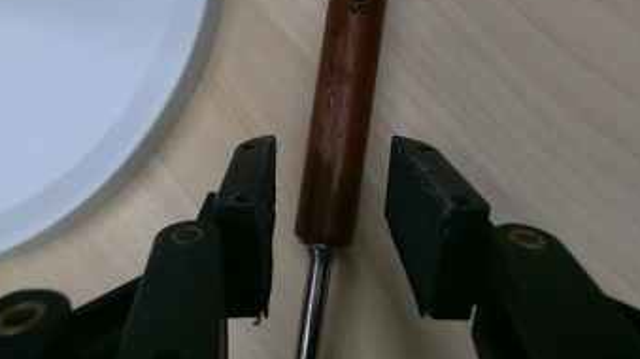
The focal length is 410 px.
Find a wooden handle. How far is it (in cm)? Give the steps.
Position in the image: (357, 0)
Opposite edges: (319, 72), (373, 80)
Span in pixels = sqrt((373 - 319)^2 + (80 - 72)^2) = 55 px
True span: about 1.7 cm
Distance from the camera = focal length * true span / span in pixels = 410 * 1.7 / 55 = 12.7 cm
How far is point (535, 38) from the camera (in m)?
0.13
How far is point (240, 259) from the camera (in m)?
0.07
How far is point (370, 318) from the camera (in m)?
0.13
